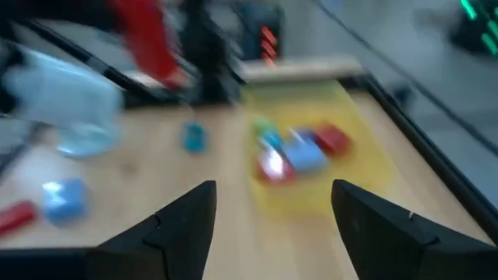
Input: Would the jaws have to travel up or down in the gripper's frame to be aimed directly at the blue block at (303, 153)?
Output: down
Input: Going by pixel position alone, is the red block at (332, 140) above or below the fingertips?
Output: above
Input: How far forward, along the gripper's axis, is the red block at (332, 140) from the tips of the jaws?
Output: about 12.5in
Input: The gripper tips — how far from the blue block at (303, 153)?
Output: about 12.3in
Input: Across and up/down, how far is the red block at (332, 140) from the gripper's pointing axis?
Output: 4.7in to the right, then 3.5in down
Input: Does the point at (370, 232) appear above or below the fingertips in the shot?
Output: below
